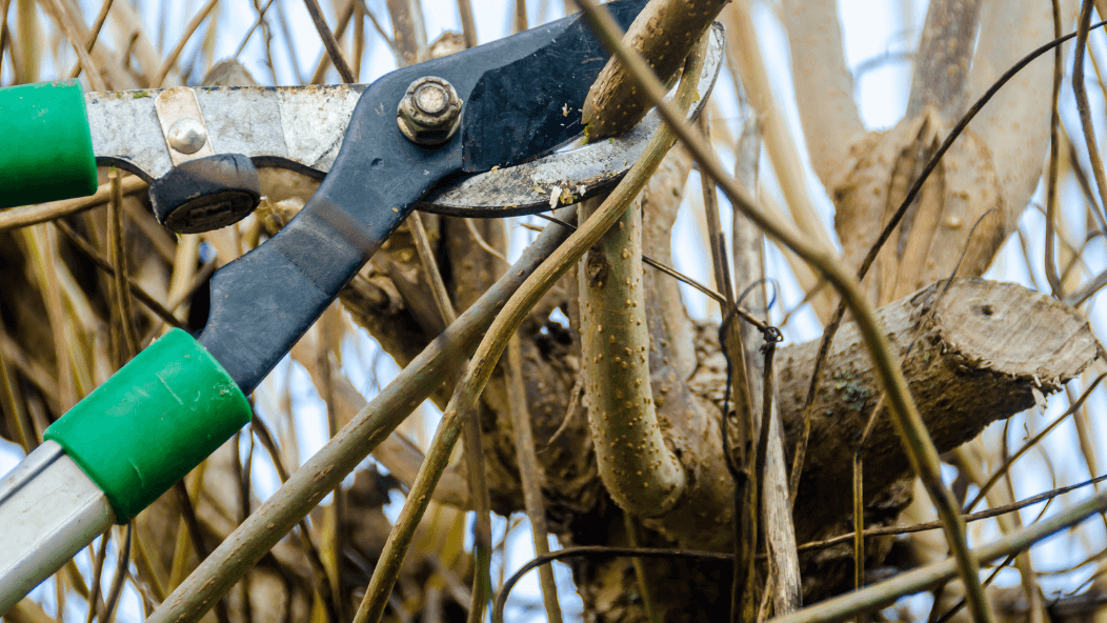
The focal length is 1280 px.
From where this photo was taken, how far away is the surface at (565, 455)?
That's 48.5 cm.
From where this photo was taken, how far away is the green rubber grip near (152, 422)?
That's 33.4 cm.
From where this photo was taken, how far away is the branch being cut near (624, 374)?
That's 39.5 cm.
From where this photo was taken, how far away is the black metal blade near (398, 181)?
That's 38.2 cm.
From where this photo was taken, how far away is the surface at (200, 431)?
That's 33.8 cm.
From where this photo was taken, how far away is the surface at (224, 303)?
That's 35.9 cm.
